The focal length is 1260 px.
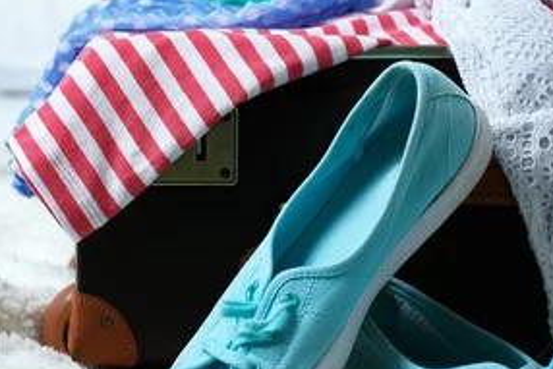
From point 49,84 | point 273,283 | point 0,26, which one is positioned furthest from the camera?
point 0,26

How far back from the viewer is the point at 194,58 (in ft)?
2.80

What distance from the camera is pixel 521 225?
2.87 ft

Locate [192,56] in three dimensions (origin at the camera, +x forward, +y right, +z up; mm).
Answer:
(854, -57, 87)

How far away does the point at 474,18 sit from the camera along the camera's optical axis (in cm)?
89

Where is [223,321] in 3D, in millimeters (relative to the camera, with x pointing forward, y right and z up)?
(784, -33, -85)

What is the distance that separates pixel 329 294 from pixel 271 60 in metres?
0.17

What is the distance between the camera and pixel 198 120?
83cm

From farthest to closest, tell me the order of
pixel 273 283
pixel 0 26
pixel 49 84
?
1. pixel 0 26
2. pixel 49 84
3. pixel 273 283

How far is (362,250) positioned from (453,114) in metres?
0.11

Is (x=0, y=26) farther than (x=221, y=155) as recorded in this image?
Yes

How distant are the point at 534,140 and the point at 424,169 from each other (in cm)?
10

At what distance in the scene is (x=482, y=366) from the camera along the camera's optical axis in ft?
2.45

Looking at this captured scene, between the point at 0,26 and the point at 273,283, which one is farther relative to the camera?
the point at 0,26

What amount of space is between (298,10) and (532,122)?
221 mm

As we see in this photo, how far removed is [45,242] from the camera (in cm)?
119

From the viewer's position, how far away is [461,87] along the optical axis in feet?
2.84

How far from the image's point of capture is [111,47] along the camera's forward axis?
867 mm

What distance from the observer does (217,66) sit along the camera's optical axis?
0.84 metres

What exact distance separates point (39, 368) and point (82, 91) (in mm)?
190

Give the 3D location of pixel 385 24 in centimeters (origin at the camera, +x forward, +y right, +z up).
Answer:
(95, 8, 12)

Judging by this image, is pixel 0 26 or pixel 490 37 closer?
pixel 490 37

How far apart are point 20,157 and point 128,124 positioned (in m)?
0.08
